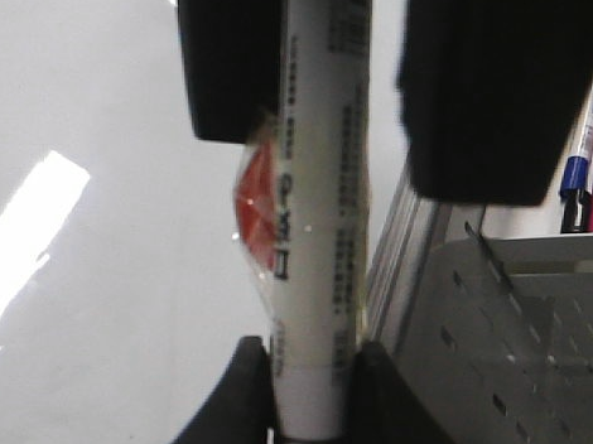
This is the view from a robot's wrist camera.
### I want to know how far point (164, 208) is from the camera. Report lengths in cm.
24.7 cm.

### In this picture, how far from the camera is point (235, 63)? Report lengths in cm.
11.6 cm.

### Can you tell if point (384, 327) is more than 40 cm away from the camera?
No.

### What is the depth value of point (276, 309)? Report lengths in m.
0.104 m.

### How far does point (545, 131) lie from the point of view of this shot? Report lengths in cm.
7.6 cm.

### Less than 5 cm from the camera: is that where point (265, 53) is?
No.

